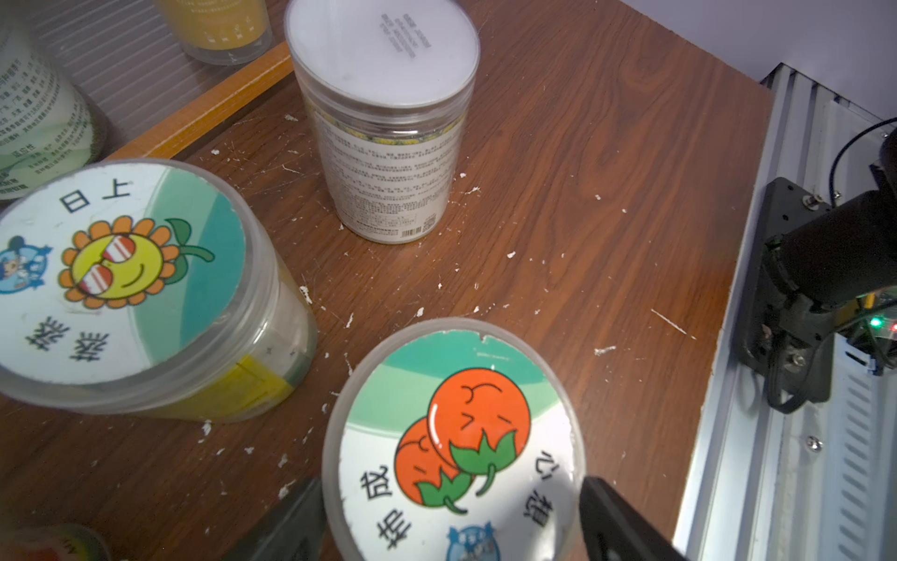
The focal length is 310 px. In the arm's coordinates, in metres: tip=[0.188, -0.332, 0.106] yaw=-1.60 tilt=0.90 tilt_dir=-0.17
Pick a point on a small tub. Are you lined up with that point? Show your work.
Small tub: pixel (453, 470)
Spot straight below the gripper: (449, 482)
Offset right in the image ~ 0.001 m
Offset up in the image ~ 0.003 m
Image right, in the arm's axes = (cos(yaw), sin(yaw)) = (cos(-1.60), sin(-1.60)) = (-0.029, -1.000)
Image up, in the arm's axes = (-sin(yaw), cos(yaw)) = (1.000, -0.029)
Move = offset right * image right + offset up * image up = 0.001 * (-0.029, -1.000) + 0.003 * (1.000, -0.029) = (0.003, -0.001) m
New position = tip + move = (0.188, -0.332) + (0.003, -0.001) = (0.191, -0.333) m
Distance to move = sqrt(0.003**2 + (-0.001)**2) = 0.003 m
Lined up (within 0.02 m)? 0.003 < 0.02, so yes
